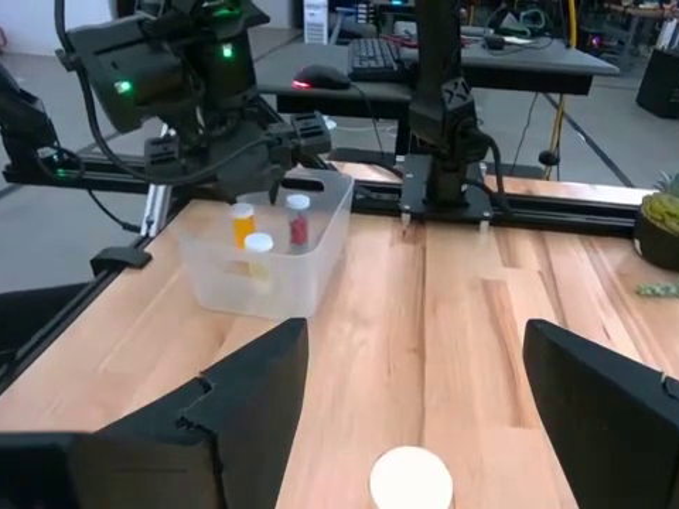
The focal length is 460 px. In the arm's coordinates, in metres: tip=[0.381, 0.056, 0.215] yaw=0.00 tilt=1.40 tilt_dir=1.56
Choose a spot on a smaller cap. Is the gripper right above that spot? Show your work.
Smaller cap: at (258, 242)
Spot straight below the gripper: below the image
Gap right in the image ≈ -0.122 m
Gap up in the image ≈ 0.304 m
Image right, in the arm's axes = (cos(yaw), sin(yaw)) = (cos(0.00), sin(0.00)) = (1.000, 0.000)
Image up, in the arm's axes = (-sin(yaw), cos(yaw)) = (0.000, 1.000)
Move = gap right × image right + gap up × image up = -0.122 × (1.000, 0.000) + 0.304 × (0.000, 1.000) = (-0.122, 0.304) m
Target = tip + move = (0.381, 0.056) + (-0.122, 0.304) = (0.259, 0.360) m
Length of the move = √((-0.122)² + 0.304²) = 0.328 m
Lined up (within 0.02 m)? 0.328 ≥ 0.02, so no
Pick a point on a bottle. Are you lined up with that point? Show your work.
Bottle: at (299, 200)
Spot straight below the gripper: below the image
Gap right in the image ≈ -0.097 m
Gap up in the image ≈ 0.396 m
Image right, in the arm's axes = (cos(yaw), sin(yaw)) = (cos(0.00), sin(0.00)) = (1.000, 0.000)
Image up, in the arm's axes = (-sin(yaw), cos(yaw)) = (0.000, 1.000)
Move = gap right × image right + gap up × image up = -0.097 × (1.000, 0.000) + 0.396 × (0.000, 1.000) = (-0.097, 0.396) m
Target = tip + move = (0.381, 0.056) + (-0.097, 0.396) = (0.284, 0.452) m
Length of the move = √((-0.097)² + 0.396²) = 0.408 m
Lined up (within 0.02 m)? 0.408 ≥ 0.02, so no
